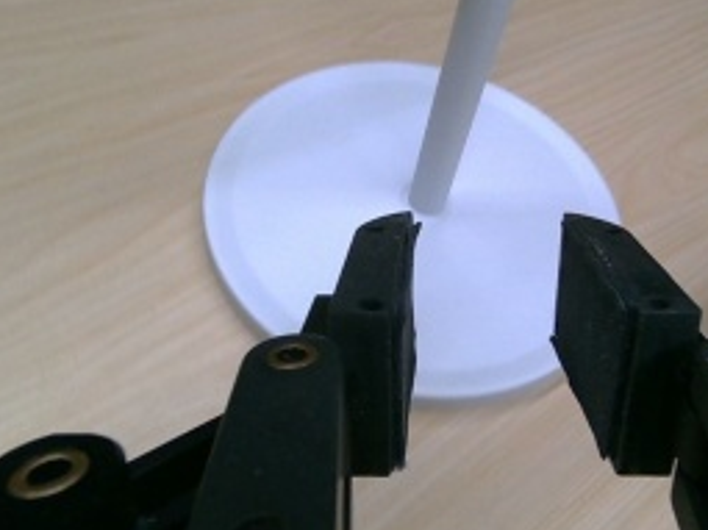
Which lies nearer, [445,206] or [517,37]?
[445,206]

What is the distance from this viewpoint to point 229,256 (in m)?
0.270

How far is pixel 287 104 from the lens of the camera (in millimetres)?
328

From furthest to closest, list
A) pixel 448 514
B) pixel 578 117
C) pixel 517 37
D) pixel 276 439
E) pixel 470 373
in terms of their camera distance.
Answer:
pixel 517 37 > pixel 578 117 > pixel 470 373 > pixel 448 514 > pixel 276 439

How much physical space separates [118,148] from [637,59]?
344 mm

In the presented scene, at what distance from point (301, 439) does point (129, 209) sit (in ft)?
0.838

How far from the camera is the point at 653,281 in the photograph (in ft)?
0.269

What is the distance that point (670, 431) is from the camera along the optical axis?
79mm

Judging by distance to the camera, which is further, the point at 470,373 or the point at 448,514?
the point at 470,373

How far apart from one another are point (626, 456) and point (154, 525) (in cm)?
6.1

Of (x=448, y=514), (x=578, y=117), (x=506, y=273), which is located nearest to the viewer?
(x=448, y=514)

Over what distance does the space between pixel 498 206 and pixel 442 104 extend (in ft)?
0.255

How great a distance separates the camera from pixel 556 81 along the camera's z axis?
15.09 inches

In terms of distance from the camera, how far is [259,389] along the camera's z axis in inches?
2.76

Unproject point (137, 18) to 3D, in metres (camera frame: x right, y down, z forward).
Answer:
(-0.124, -0.144, 0.373)

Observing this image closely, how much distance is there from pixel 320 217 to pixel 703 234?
21.7 centimetres

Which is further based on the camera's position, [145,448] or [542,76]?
[542,76]

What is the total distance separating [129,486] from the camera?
0.065 meters

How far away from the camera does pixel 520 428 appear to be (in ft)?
0.810

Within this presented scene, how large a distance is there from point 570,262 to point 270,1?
0.352 meters

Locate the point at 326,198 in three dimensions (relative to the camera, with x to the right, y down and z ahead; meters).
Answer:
(-0.012, -0.032, 0.295)

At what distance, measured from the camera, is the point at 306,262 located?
0.273 m

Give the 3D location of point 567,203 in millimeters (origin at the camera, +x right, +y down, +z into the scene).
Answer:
(114, -33, 308)
